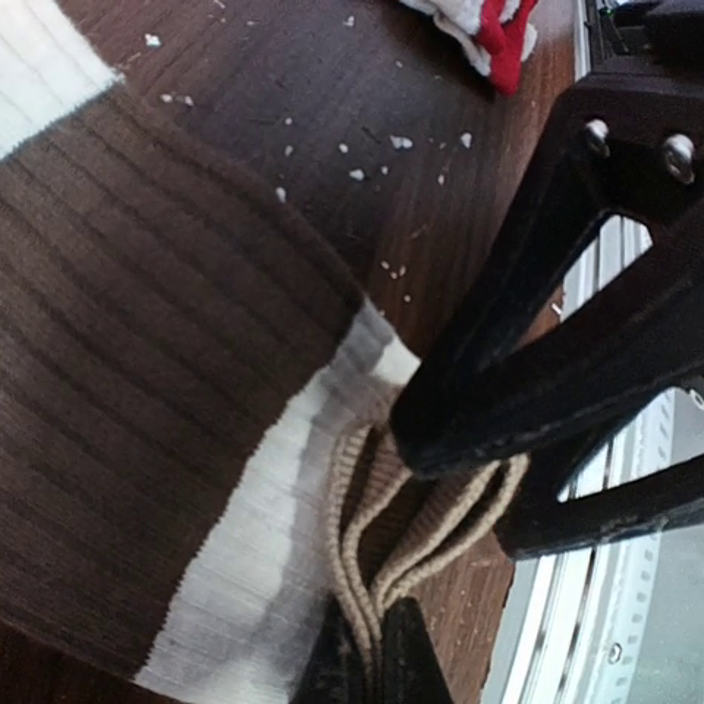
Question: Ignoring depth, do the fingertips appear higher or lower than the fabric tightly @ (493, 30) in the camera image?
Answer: In the camera image, the fingertips appear lower than the fabric tightly @ (493, 30).

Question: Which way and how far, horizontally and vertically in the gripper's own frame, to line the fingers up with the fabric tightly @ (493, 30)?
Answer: The gripper should go 4.1cm to the right and 13.4cm up.

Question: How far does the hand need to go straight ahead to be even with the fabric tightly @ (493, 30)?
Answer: Something like 11.8cm.

